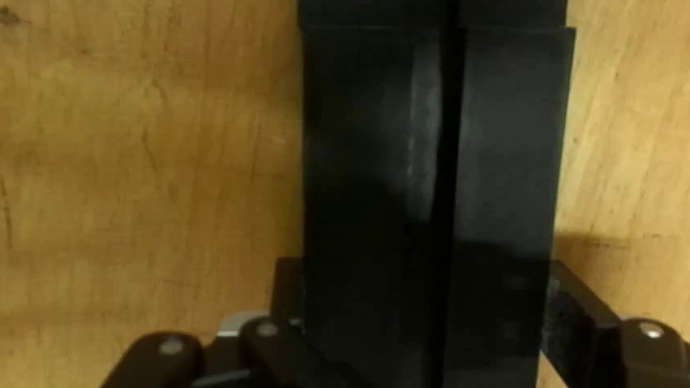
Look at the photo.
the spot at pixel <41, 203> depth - 16 cm.
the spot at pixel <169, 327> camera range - 17 cm.
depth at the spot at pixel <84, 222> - 16 cm.
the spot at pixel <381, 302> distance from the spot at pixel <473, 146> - 4 cm.
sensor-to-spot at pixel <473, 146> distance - 14 cm.
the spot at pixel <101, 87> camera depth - 15 cm.
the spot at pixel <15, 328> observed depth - 17 cm.
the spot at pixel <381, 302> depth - 15 cm.
